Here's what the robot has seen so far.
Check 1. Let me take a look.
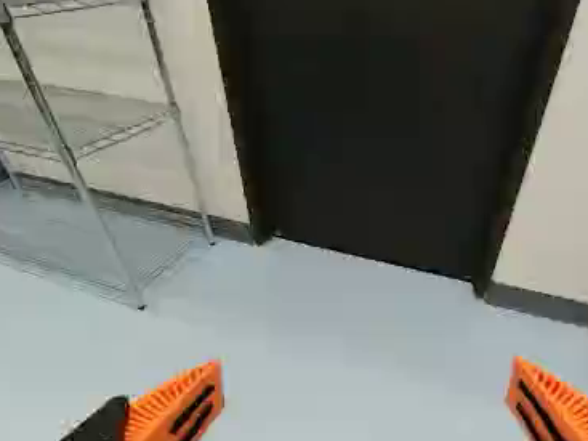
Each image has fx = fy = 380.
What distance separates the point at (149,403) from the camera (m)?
about 0.14m

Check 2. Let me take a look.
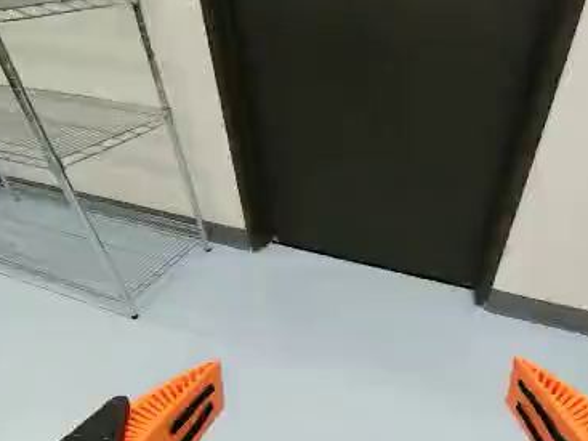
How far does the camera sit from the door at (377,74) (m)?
about 1.15m

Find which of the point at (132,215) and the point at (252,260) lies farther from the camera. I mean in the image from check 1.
the point at (132,215)

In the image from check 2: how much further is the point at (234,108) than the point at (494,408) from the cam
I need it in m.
about 0.44m

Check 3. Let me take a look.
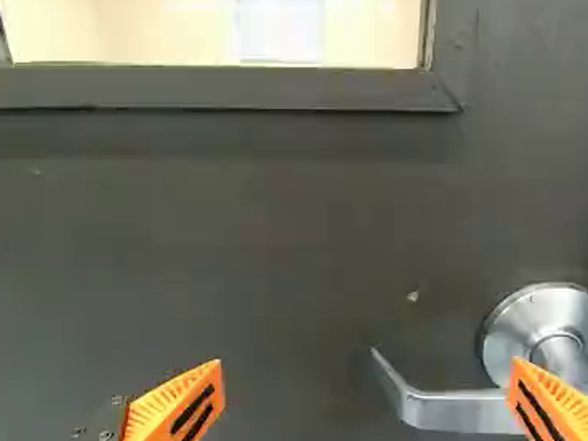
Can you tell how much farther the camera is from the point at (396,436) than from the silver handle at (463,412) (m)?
about 0.08m

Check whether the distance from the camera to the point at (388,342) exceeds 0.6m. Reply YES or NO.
NO

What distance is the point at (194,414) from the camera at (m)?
about 0.16m

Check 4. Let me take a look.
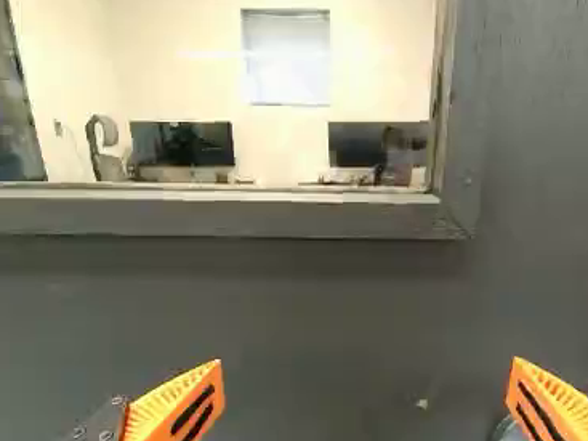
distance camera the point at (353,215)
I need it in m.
about 0.20m

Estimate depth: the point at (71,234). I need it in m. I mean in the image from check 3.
about 0.27m

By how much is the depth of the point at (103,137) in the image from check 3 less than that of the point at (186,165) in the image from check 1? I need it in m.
1.33m

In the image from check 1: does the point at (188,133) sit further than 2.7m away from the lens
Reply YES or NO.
NO

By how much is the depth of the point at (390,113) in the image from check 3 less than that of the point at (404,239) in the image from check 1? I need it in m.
1.17m

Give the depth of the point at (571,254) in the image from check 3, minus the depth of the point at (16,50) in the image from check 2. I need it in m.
-1.41m

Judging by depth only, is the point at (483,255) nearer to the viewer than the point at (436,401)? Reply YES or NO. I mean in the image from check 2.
NO

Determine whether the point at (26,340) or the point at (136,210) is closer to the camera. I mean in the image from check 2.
the point at (26,340)

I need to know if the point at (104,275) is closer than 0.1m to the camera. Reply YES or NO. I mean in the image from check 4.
NO

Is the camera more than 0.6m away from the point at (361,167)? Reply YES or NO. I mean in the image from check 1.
YES

